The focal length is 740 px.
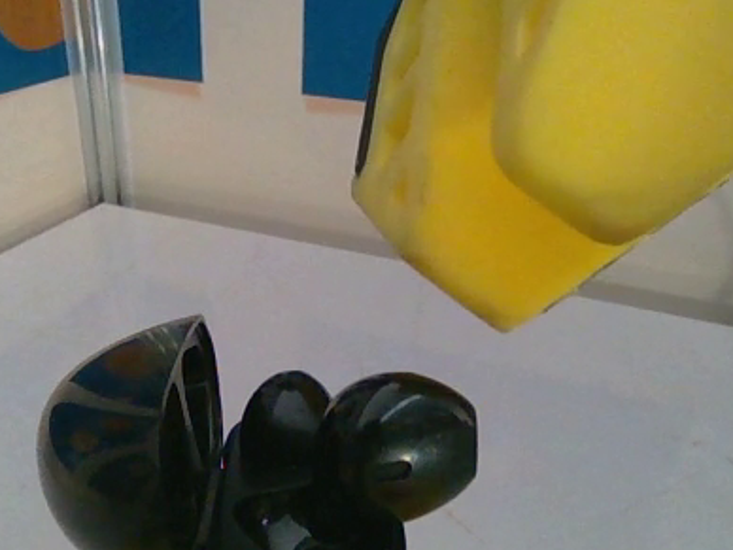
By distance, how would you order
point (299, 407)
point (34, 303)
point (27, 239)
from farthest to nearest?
point (27, 239), point (34, 303), point (299, 407)

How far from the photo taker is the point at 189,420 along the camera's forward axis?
0.09 meters

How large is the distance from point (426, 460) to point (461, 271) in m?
0.02

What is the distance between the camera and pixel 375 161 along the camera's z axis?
0.344ft

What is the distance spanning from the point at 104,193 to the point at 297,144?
243 millimetres

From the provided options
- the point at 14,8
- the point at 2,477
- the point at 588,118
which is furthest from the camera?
the point at 14,8

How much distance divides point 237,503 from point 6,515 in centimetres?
36.0

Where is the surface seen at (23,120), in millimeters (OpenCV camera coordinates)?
(-339, -153, 722)

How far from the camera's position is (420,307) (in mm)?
619

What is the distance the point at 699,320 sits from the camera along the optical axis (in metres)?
0.69

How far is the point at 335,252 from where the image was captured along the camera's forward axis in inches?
28.07

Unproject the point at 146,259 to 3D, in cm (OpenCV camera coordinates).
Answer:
(-20.3, -1.4, 67.2)

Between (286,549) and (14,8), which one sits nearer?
(286,549)

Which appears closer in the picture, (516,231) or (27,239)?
(516,231)

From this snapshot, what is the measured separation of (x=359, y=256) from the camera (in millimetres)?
706

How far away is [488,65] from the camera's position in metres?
0.09

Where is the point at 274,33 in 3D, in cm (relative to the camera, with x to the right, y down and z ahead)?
(-8.9, -23.1, 72.8)

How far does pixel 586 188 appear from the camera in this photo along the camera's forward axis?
0.206 feet

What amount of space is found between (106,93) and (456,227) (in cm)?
80.1

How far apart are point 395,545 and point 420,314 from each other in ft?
1.76

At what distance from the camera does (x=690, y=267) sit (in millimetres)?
677

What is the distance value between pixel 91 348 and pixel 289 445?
1.598ft

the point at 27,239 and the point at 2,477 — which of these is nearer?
the point at 2,477
